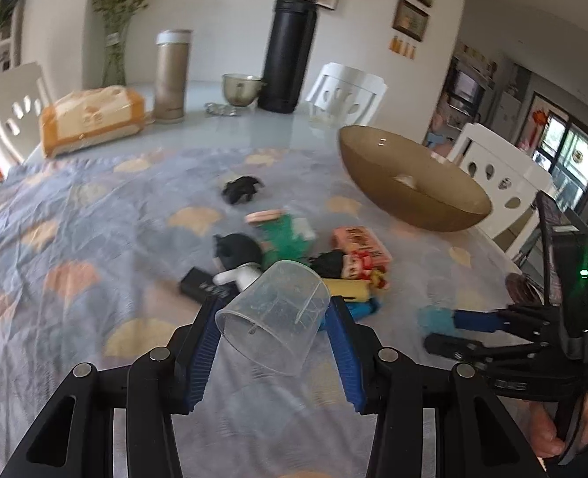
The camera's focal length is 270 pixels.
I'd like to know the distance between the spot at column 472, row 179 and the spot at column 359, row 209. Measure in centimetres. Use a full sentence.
The 3D distance between the spot at column 472, row 179 and the spot at column 359, row 209 comes to 23 cm.
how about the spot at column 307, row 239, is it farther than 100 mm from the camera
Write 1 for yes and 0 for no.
1
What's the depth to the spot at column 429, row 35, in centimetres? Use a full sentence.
From where the picture was taken, the spot at column 429, row 35 is about 105 cm away.
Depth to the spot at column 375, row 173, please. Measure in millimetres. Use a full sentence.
Along the camera's viewing axis, the spot at column 375, row 173 is 293 mm out.
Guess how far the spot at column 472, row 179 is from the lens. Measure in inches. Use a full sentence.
The spot at column 472, row 179 is at a depth of 15 in.
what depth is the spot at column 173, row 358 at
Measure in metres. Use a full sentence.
The estimated depth of the spot at column 173, row 358 from the camera is 0.07 m.
